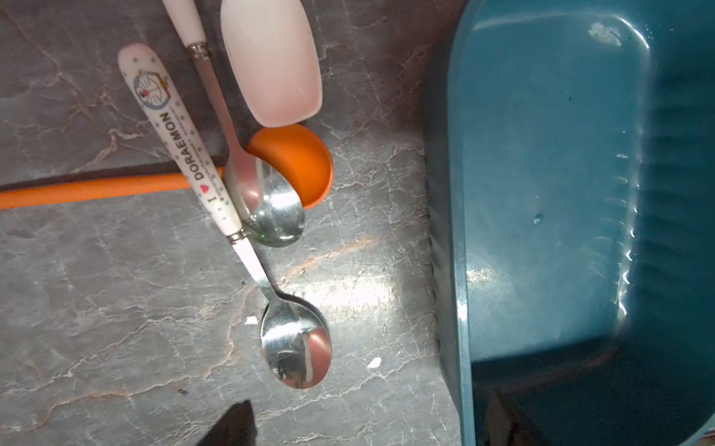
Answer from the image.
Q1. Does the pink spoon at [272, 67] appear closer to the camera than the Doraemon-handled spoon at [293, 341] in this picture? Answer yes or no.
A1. yes

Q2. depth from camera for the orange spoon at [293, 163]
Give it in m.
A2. 0.170 meters

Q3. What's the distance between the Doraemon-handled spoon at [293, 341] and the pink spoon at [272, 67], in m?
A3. 0.131 meters

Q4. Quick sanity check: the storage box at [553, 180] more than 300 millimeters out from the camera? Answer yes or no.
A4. no

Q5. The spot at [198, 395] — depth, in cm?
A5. 20.7 centimeters

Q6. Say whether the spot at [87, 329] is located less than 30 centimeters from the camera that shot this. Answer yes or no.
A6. yes

